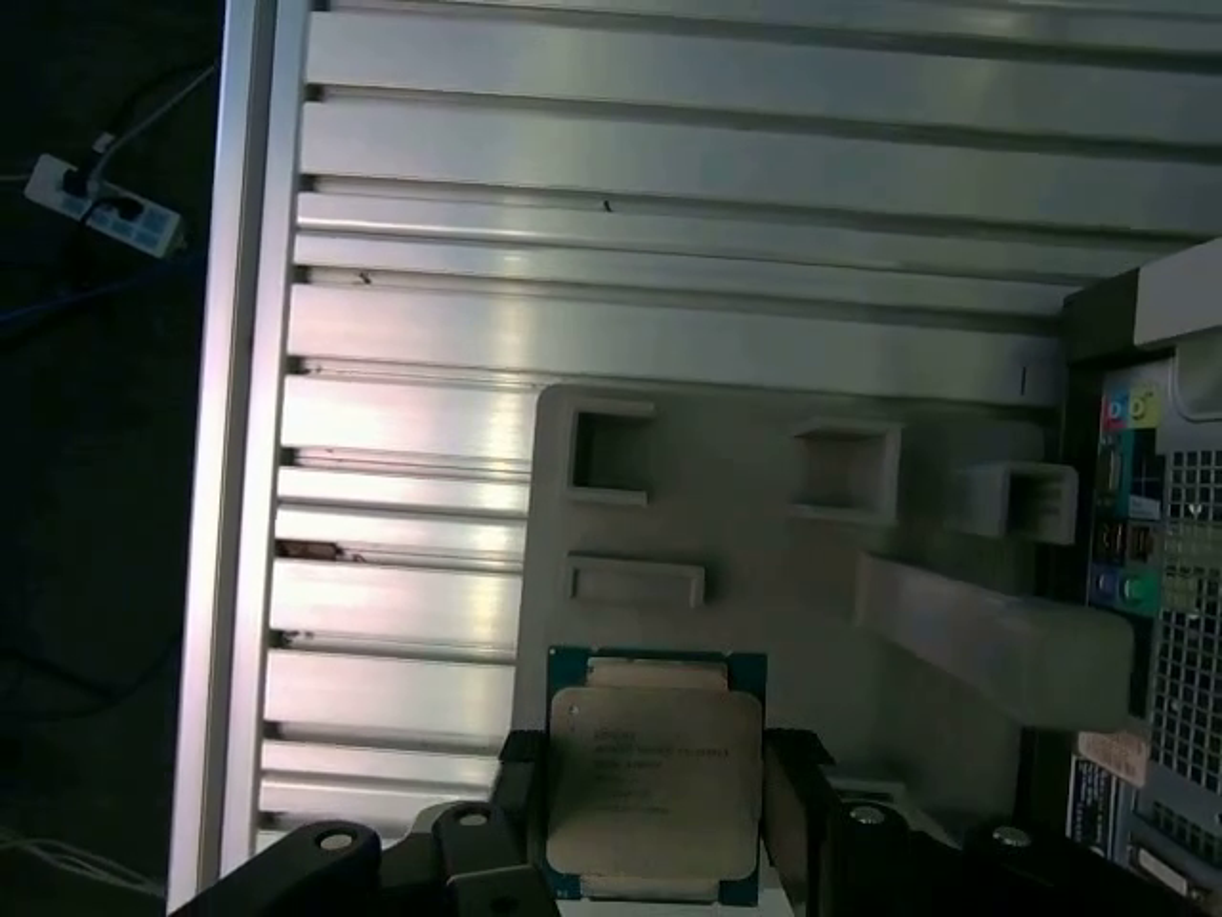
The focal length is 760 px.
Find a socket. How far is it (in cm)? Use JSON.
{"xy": [155, 230], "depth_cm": 113.2}
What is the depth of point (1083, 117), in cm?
32.6
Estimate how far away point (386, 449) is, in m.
0.327
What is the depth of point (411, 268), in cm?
32.7
